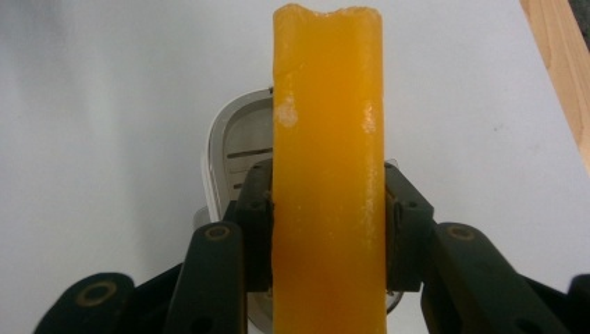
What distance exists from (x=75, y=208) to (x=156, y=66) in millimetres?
107

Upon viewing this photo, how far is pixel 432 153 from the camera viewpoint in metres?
0.21

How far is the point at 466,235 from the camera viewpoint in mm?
70

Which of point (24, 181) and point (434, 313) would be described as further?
point (24, 181)

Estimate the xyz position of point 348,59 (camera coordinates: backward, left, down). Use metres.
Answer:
(-0.078, -0.014, -0.028)

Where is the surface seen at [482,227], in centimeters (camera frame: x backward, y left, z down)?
(-20.0, -12.5, 4.1)

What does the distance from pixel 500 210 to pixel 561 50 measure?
0.15 metres

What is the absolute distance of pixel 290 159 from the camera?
0.08 meters

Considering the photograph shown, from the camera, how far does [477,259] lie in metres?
0.06

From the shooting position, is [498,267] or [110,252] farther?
[110,252]

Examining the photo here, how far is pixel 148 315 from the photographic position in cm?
6.2

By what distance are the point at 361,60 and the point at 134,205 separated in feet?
0.57

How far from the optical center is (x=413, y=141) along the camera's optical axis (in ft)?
0.68

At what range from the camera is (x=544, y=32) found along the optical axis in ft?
0.80

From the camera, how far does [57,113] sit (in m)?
0.20

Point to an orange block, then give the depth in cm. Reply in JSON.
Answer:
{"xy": [327, 174], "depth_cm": 7.8}

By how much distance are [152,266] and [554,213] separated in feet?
0.88

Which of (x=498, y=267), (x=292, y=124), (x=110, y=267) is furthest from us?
(x=110, y=267)
